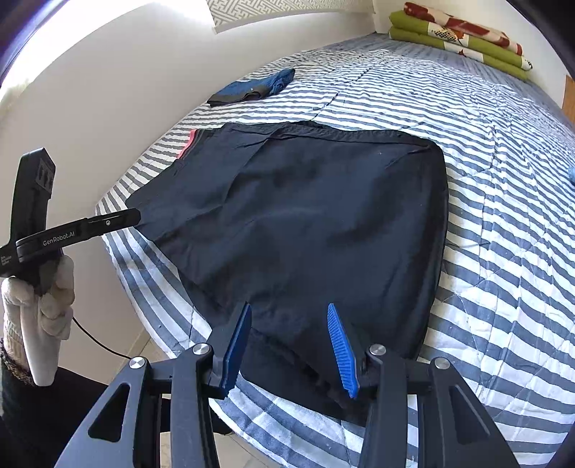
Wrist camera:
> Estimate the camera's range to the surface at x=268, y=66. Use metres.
0.590 metres
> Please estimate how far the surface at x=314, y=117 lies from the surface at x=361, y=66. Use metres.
0.342 metres
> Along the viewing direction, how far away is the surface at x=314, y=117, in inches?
12.7 inches
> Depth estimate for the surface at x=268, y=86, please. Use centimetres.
41.3 centimetres
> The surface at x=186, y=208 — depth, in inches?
8.5 inches
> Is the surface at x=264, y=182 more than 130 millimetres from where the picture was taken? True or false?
true
